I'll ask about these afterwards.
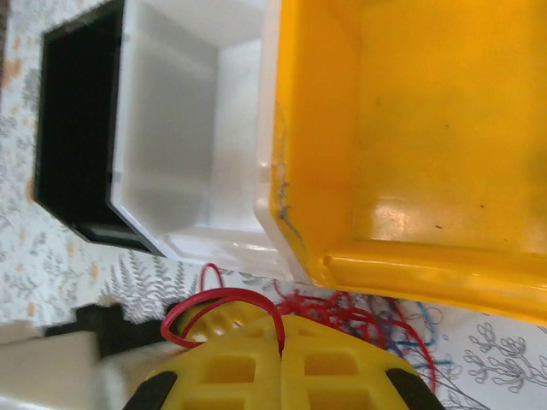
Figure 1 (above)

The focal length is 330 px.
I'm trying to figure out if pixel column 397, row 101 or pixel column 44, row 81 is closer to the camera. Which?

Pixel column 397, row 101

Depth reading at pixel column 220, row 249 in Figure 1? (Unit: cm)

~20.9cm

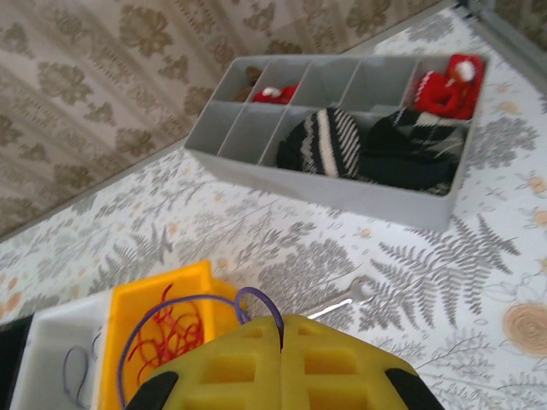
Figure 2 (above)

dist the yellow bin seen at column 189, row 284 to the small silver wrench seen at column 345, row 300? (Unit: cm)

~15.6cm

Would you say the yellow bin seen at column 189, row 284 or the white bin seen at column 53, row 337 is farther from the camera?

The white bin

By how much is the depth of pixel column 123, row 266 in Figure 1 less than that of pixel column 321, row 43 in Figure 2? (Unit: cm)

16.6cm

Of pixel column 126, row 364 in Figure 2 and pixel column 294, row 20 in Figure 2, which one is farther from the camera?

Pixel column 294, row 20 in Figure 2

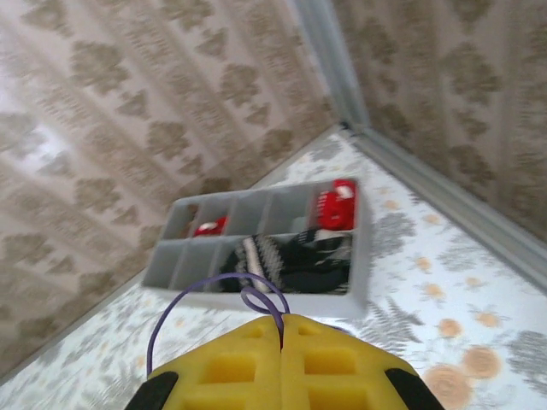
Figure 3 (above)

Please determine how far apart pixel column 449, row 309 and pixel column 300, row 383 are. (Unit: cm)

~35.6cm

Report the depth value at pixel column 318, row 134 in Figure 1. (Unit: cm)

~15.7cm

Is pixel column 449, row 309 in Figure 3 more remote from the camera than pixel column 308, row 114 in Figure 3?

No

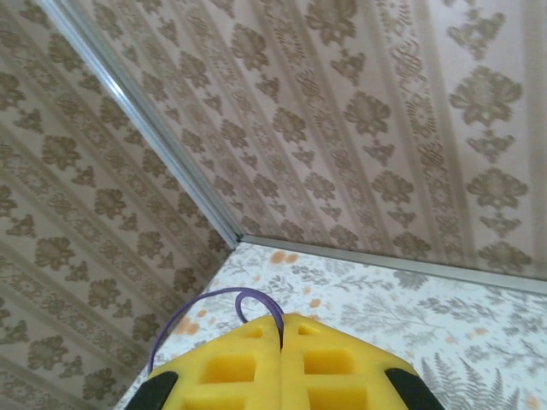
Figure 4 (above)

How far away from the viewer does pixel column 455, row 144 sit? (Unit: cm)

~41.9cm

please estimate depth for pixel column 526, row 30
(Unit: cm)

~30.3cm

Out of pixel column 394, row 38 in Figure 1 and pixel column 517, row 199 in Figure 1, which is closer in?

Pixel column 517, row 199 in Figure 1

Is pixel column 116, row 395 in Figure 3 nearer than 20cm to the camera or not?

No

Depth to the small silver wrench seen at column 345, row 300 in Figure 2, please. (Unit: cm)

~33.1cm

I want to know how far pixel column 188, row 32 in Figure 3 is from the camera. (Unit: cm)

~44.6cm

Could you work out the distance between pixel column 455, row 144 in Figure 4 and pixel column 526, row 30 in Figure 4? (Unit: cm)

~14.3cm

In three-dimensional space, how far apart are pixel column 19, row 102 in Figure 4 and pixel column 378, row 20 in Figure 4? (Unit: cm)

~61.4cm

